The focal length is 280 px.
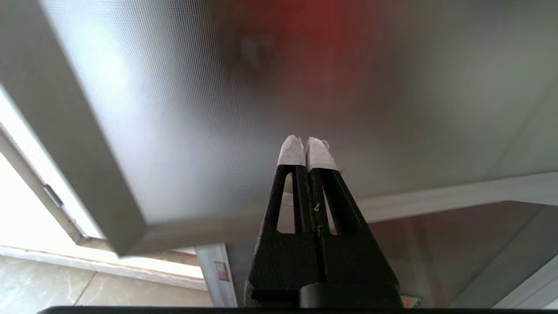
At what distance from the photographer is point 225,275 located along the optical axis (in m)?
0.633

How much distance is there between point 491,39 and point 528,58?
0.146 feet

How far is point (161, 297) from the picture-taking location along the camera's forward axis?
3.675ft

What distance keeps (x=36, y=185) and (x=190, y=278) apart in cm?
60.9

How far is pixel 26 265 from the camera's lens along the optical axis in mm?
1202

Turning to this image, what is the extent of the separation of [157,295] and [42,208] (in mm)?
524

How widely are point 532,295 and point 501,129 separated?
1.384 feet

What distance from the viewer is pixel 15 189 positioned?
0.912 metres

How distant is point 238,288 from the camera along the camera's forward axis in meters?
0.662

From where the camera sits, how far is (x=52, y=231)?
3.457 feet

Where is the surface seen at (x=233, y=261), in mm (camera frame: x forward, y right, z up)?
(595, -101, -218)

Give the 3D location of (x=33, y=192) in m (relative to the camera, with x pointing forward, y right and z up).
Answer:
(0.907, -0.806, -0.112)

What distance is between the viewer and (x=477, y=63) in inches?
9.77

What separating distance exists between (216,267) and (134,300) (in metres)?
0.734

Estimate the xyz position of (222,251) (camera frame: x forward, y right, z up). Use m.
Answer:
(0.576, -0.119, -0.191)

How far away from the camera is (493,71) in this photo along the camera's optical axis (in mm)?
252

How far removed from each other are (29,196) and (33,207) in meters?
0.066

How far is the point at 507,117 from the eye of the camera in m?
0.276
